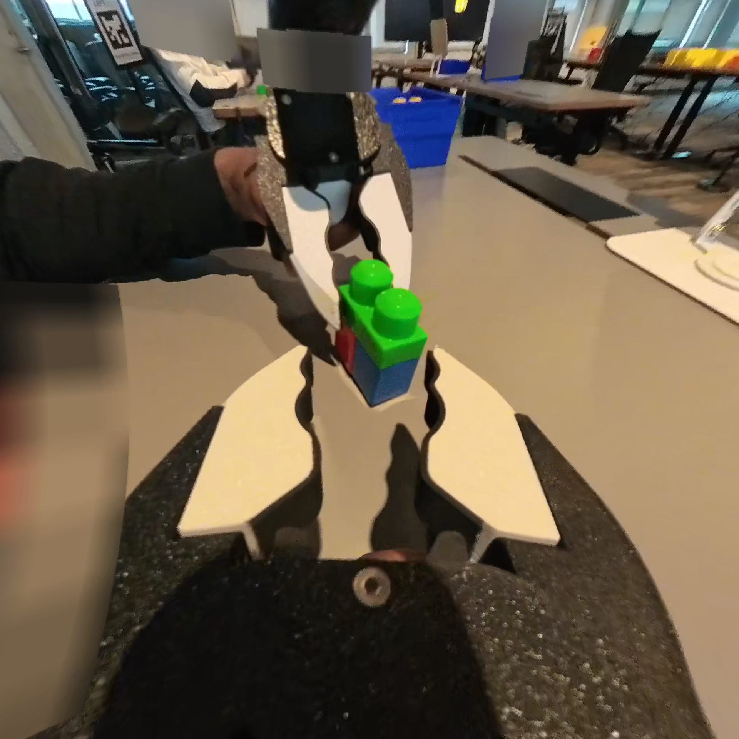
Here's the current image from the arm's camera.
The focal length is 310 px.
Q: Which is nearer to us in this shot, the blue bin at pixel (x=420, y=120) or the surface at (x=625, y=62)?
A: The blue bin at pixel (x=420, y=120).
